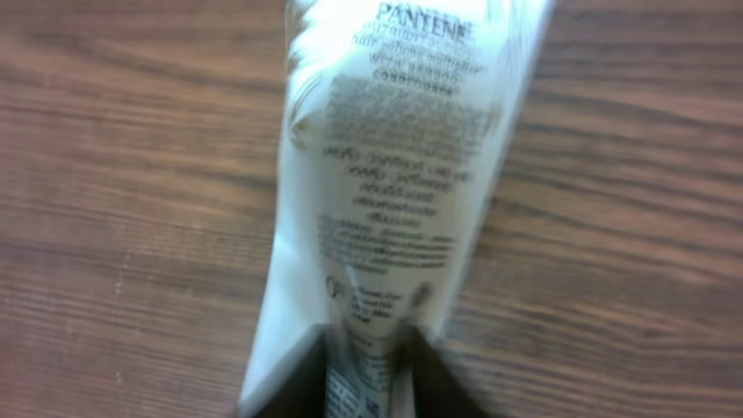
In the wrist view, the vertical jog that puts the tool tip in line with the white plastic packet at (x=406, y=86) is 2.3 inches up.
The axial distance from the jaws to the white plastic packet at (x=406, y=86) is 1.5 inches.
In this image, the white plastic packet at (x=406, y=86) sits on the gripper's right.
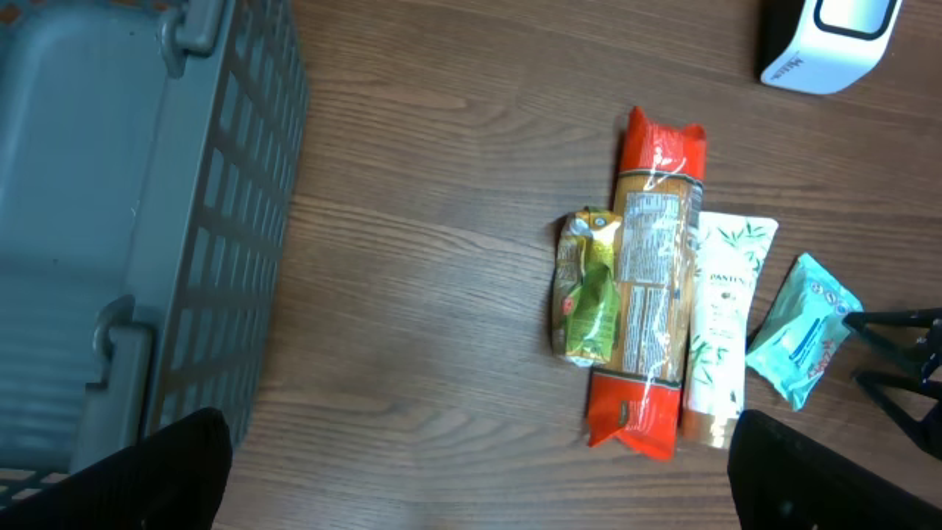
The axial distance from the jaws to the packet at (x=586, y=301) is 10.6 inches.
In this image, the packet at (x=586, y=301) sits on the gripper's right.
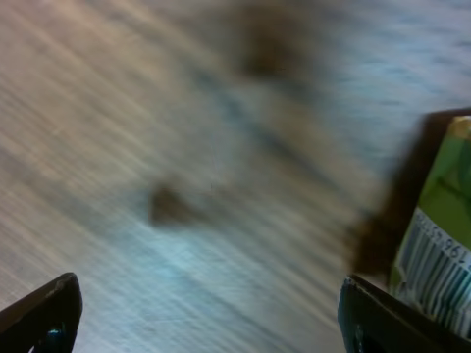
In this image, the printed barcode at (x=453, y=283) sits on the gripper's right.
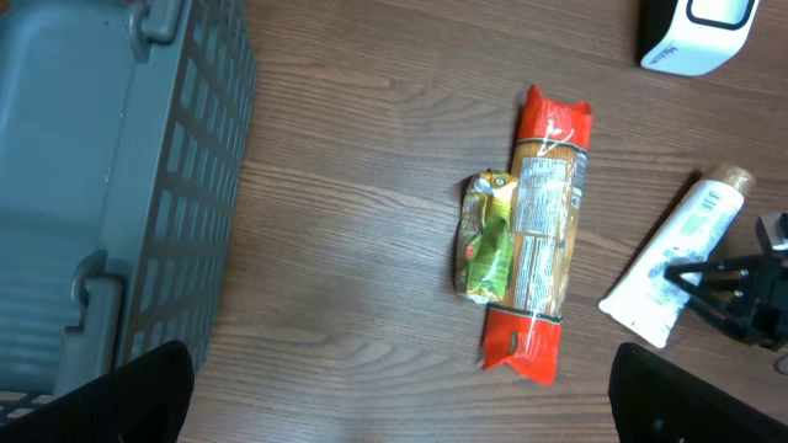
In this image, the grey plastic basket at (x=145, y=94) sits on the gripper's left.
